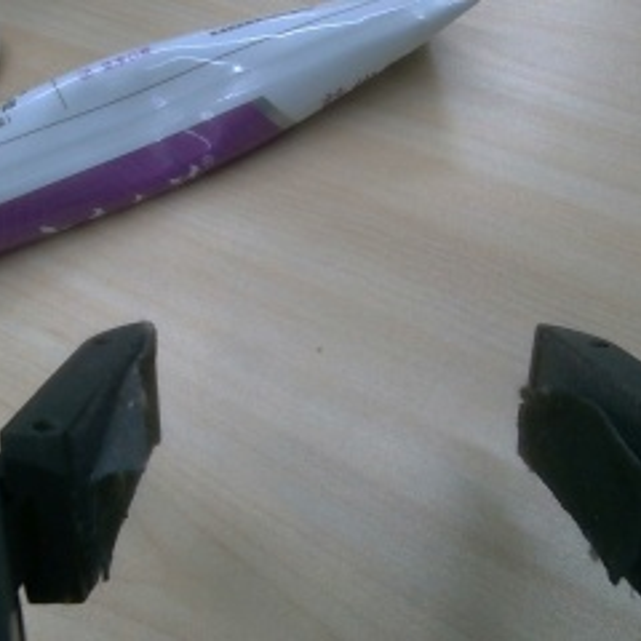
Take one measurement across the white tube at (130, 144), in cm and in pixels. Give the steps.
Actual size: about 3.6 cm
Opposite edges: (98, 61), (151, 195)
Size in the image = sqrt((151 - 98)^2 + (195 - 61)^2) = 144 px
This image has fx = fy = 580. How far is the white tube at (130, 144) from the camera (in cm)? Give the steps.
Depth = focal length * actual size / size in the image = 580 * 3.6 / 144 = 14.5 cm
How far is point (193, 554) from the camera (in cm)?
11.9
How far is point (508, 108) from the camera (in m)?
0.17
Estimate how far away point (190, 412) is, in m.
0.13
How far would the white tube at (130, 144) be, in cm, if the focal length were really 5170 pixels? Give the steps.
Depth = focal length * actual size / size in the image = 5170 * 3.6 / 144 = 129.2 cm
